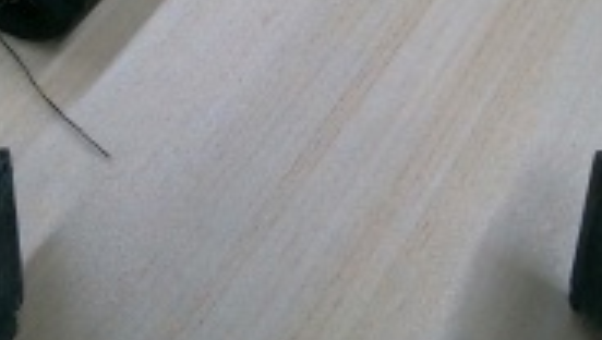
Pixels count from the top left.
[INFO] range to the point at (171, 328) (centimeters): 10.2
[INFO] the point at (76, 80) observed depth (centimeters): 11.8
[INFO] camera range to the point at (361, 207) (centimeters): 11.3
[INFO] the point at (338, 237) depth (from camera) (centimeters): 11.1
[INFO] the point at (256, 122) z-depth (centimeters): 11.8
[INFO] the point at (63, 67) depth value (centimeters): 11.9
